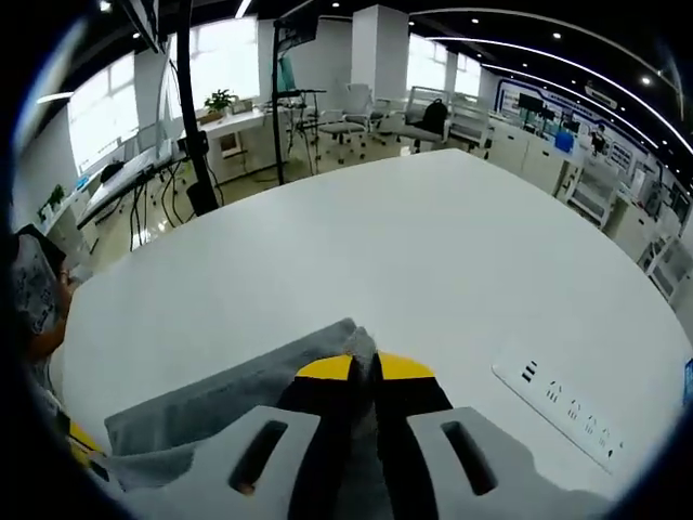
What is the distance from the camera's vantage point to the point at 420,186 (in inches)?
17.04

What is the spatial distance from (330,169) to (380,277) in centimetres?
233.2

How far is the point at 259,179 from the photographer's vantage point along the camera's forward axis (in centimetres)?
237.2

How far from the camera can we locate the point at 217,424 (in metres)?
0.119

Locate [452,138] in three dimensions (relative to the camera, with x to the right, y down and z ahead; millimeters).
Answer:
(1017, -1238, 2112)

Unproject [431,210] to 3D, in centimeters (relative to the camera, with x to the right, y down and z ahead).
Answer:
(12.2, -6.9, 36.5)

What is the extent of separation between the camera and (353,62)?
3.096 m

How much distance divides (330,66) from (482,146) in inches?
133.33

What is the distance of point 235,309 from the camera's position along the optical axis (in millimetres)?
211

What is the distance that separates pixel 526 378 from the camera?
15.1 cm

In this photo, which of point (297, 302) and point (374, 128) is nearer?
point (297, 302)

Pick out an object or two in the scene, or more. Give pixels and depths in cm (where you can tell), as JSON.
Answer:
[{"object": "towel", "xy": [217, 395], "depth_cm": 13.9}, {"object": "white power strip", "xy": [558, 410]}, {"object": "table", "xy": [433, 249], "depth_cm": 29.1}]

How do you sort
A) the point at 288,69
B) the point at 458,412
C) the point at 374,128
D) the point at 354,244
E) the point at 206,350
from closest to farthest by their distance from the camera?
the point at 458,412 < the point at 206,350 < the point at 354,244 < the point at 288,69 < the point at 374,128

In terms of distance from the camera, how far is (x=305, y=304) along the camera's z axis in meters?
0.222

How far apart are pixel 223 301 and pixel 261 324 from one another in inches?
2.32

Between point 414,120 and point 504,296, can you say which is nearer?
point 504,296

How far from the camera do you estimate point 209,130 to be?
1.258 meters

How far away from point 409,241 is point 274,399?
0.246 m
